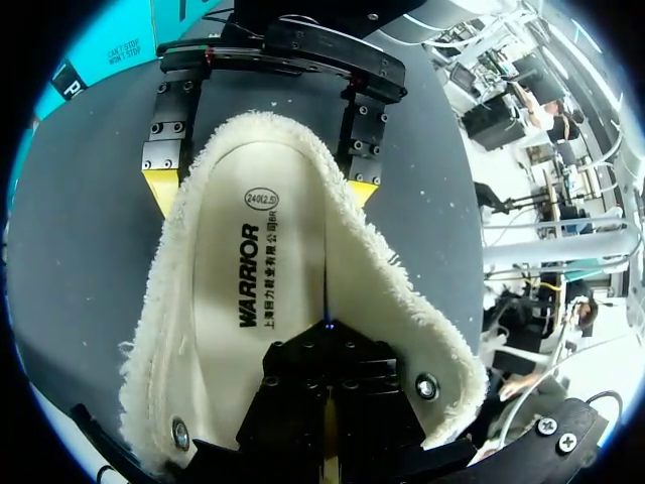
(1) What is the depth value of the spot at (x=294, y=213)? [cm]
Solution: Approx. 10.4 centimetres
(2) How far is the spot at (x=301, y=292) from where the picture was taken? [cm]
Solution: Approx. 10.6 centimetres
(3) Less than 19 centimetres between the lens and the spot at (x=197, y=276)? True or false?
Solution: True
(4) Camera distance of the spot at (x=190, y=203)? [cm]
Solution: Approx. 7.4 centimetres
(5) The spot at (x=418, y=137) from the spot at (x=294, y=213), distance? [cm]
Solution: Approx. 17.2 centimetres
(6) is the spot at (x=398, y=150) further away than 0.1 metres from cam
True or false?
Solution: True
